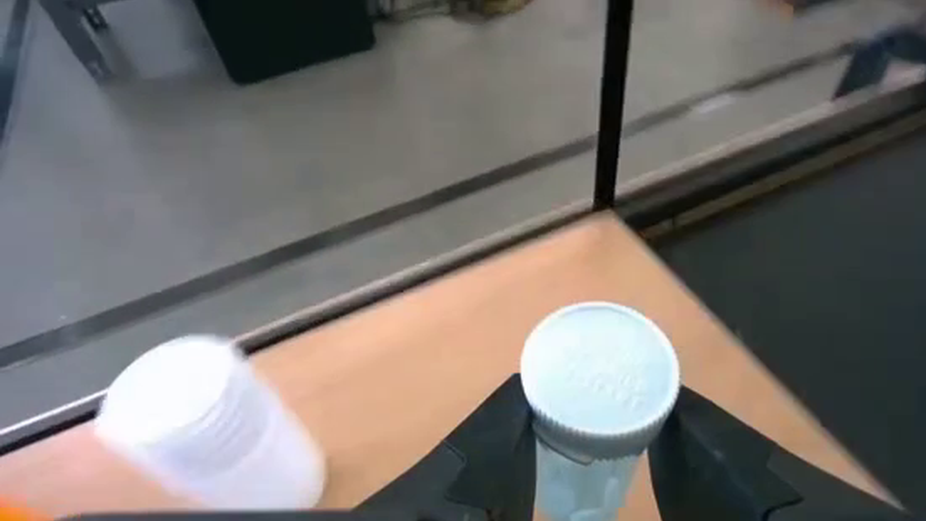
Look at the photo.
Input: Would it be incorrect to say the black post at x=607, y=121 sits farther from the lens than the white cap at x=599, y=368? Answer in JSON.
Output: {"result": "no"}
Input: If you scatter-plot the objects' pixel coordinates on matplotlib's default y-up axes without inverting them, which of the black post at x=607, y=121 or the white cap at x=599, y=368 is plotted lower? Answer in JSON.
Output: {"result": "the black post"}
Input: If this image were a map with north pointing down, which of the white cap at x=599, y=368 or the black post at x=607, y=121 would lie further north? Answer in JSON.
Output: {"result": "the white cap"}
